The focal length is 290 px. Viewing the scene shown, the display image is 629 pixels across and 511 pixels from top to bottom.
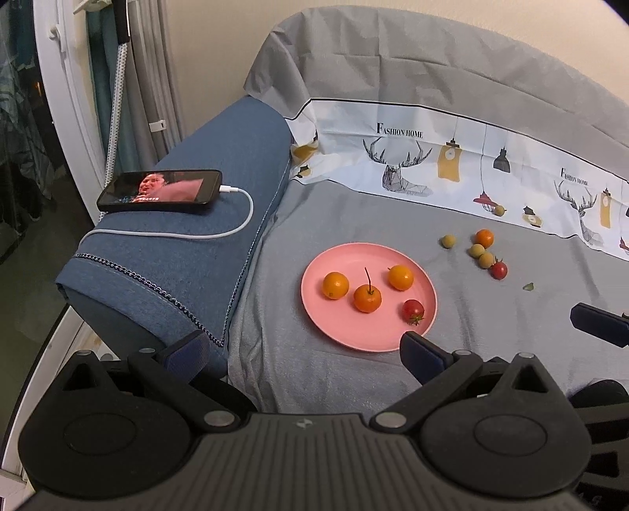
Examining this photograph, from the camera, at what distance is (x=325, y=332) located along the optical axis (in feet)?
1.168

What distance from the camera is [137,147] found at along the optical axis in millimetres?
721

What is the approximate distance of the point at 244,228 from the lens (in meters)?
0.407

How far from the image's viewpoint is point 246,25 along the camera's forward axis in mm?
684

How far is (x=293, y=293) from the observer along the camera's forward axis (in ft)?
1.366

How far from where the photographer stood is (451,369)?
8.3cm

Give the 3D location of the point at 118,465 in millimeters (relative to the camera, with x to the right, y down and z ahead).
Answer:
(-37, 40, 37)

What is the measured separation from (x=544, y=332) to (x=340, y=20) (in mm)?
808

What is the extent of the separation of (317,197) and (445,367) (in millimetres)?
527

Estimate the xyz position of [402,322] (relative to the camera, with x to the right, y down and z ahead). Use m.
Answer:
(0.134, 0.084, 0.392)

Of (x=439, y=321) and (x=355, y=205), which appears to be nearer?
(x=439, y=321)

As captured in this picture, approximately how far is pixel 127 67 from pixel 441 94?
815mm

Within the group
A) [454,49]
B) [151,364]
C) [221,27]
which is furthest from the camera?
[221,27]

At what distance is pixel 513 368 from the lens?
2.93 inches

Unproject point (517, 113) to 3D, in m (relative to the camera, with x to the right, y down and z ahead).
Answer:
(0.579, -0.412, 0.569)

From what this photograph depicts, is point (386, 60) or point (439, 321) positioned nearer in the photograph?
point (439, 321)

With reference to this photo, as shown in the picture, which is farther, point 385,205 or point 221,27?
point 221,27

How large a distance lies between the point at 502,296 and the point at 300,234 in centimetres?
37.4

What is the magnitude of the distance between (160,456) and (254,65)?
81.3 centimetres

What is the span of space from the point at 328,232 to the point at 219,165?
22.4 centimetres

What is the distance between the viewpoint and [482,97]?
0.569 m

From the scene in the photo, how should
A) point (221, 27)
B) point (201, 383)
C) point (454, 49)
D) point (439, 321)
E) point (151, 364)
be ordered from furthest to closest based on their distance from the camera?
point (221, 27) → point (454, 49) → point (439, 321) → point (201, 383) → point (151, 364)

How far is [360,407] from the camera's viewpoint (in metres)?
0.311
